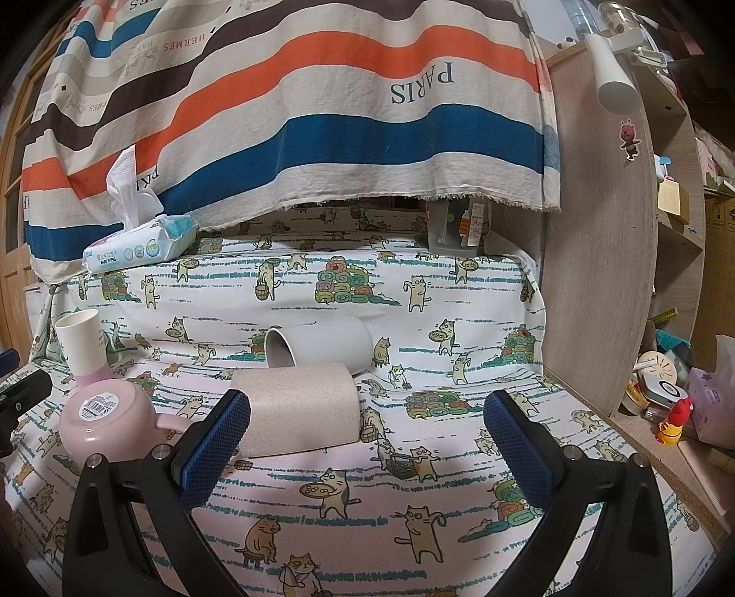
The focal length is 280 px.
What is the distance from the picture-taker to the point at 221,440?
0.245 feet

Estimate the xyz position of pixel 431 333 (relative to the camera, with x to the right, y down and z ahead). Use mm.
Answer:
(93, 34, 402)

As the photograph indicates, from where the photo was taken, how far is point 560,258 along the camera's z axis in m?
0.339

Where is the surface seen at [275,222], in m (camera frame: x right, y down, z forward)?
(-0.169, -0.162, 0.487)

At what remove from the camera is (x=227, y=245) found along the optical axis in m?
0.428

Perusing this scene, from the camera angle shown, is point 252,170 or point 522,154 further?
point 252,170

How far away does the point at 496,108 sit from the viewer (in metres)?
0.257

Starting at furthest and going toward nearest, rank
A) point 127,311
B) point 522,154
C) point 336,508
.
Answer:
1. point 127,311
2. point 522,154
3. point 336,508

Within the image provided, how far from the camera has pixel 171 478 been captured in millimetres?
52

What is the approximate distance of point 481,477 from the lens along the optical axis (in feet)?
0.636

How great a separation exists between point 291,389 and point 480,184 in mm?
290

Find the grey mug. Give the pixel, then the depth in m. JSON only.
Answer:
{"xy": [321, 346], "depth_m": 0.296}

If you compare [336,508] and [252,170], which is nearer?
[336,508]

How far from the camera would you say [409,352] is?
1.319 ft

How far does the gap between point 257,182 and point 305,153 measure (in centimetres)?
11.1

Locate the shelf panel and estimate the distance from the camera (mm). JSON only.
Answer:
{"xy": [597, 275], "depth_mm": 269}

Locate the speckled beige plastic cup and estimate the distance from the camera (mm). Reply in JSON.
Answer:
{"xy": [296, 413], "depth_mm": 200}

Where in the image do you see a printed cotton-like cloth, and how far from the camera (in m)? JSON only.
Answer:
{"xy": [459, 481], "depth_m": 0.193}

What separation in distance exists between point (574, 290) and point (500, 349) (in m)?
0.156

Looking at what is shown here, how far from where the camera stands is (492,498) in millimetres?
170

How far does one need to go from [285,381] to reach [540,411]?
283mm

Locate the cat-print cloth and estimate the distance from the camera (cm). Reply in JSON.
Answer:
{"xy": [413, 481], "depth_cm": 19.6}
